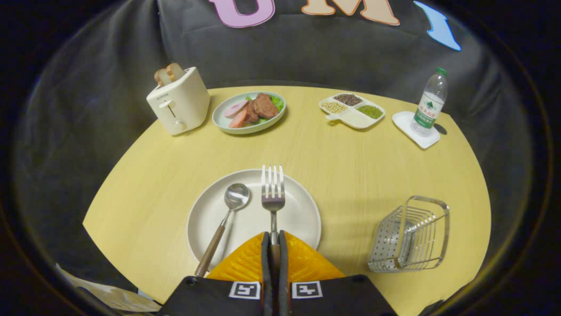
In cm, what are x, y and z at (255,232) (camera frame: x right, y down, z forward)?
(-4.0, 13.5, 25.1)

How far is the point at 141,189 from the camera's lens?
0.344 metres

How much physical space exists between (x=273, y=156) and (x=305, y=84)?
47.5 centimetres

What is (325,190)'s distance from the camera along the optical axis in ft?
0.982

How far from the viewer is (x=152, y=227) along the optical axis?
270 millimetres

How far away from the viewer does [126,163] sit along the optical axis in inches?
16.67

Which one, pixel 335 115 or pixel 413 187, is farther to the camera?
pixel 335 115

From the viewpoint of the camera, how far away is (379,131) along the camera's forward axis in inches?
15.56

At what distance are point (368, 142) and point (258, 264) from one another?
37.8 cm

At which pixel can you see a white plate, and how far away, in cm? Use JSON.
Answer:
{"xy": [300, 226], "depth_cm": 24.7}

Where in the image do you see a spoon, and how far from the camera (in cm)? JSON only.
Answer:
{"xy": [232, 205], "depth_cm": 27.8}

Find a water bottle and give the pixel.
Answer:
[431,102]

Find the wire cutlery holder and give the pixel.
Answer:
(411, 237)

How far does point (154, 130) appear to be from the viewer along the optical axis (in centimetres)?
53.4

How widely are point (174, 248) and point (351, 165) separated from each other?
1.288ft

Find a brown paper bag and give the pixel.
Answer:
[113, 295]

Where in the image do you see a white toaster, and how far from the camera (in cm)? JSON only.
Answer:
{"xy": [178, 100], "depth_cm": 39.1}

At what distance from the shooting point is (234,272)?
2.91 inches

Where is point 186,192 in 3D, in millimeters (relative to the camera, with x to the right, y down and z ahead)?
(-199, 82, 326)

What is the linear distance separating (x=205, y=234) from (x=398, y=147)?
17.89 inches

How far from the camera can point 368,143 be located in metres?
0.371

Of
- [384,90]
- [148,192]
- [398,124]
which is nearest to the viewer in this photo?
[148,192]

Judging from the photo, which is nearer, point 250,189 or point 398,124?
point 250,189
